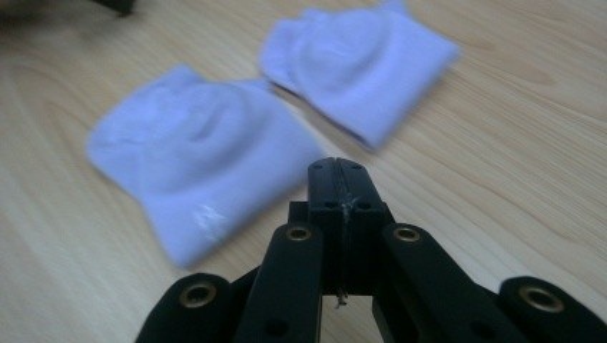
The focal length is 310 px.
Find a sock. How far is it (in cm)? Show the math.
Pixel: (201, 145)
Endpoints: (138, 201), (270, 95)
Size in pixels = sqrt((270 - 138)**2 + (201 - 95)**2) = 169 px
Actual size ~ 8.5 cm
Distance = focal length * actual size / size in pixels = 310 * 8.5 / 169 = 15.6 cm
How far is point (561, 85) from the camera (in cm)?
19.7
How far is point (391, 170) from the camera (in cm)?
16.5
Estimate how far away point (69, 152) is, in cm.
16.3
